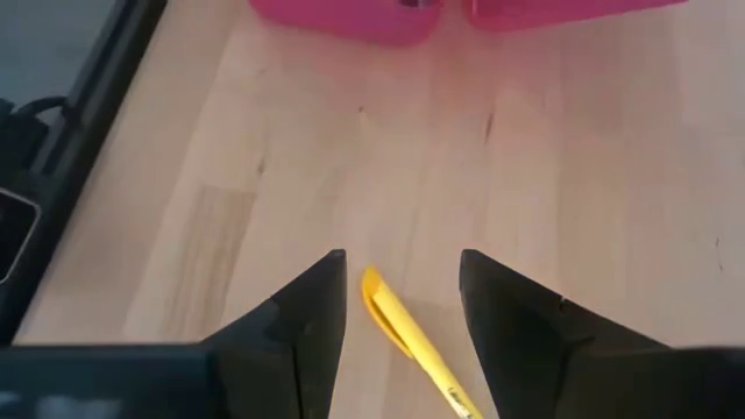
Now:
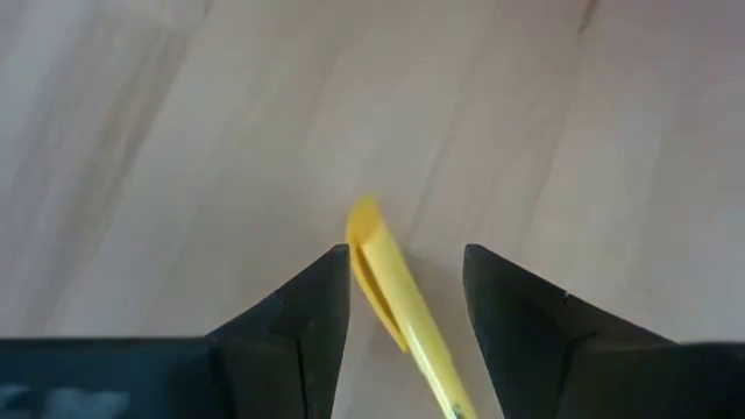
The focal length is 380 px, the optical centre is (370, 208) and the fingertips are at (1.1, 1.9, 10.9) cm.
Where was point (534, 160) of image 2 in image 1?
[474, 224]
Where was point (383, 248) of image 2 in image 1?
[386, 297]
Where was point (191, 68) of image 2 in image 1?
[258, 210]
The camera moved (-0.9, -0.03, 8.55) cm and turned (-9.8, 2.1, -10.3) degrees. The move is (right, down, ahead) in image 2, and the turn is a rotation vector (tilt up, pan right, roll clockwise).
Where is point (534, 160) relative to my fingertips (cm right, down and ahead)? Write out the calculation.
In image 1: (474, 224)
Lens distortion: small
Without the rotation = (474, 224) rotated by (9.8, -2.1, 10.3) degrees = (461, 176)
Disparity in x = 461 - 534 = -73 px
Pixels from centre = 461 - 370 = 91 px
Depth = (focal length * move right - pixels from centre * move ahead) / disparity = (380 * (-0.9) - 91 * 8.55) / (-73) = (-342 - 778.05) / (-73) = -1120.05 / (-73) = 15.3 cm
Right of the camera = (x - centre x) * depth / focal length = (534 - 370) * 15.3 / 380 = 6.6 cm
Down from the camera = (y - centre y) * depth / focal length = (160 - 208) * 15.3 / 380 = -1.9 cm
From the fingertips = (right, down, depth) - fingertips = (6.6, -1.9, 15.3) - (1.1, 1.9, 10.9) = (5.5, -3.8, 4.4) cm
If I closed now, would that point be between the fingertips? no
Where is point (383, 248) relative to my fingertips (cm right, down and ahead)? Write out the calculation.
In image 1: (386, 297)
Lens distortion: small
Without the rotation = (386, 297) rotated by (9.8, -2.1, 10.3) degrees = (362, 231)
Disparity in x = 362 - 383 = -21 px
Pixels from centre = 362 - 370 = -8 px
Depth = (focal length * move right - pixels from centre * move ahead) / disparity = (380 * (-0.9) - (-8) * 8.55) / (-21) = (-342 - (-68.4)) / (-21) = -273.6 / (-21) = 13.0 cm
Right of the camera = (x - centre x) * depth / focal length = (383 - 370) * 13.0 / 380 = 0.4 cm
Down from the camera = (y - centre y) * depth / focal length = (248 - 208) * 13.0 / 380 = 1.4 cm
From the fingertips = (right, down, depth) - fingertips = (0.4, 1.4, 13.0) - (1.1, 1.9, 10.9) = (-0.7, -0.5, 2.1) cm
If I closed now, would that point be between the fingertips? no
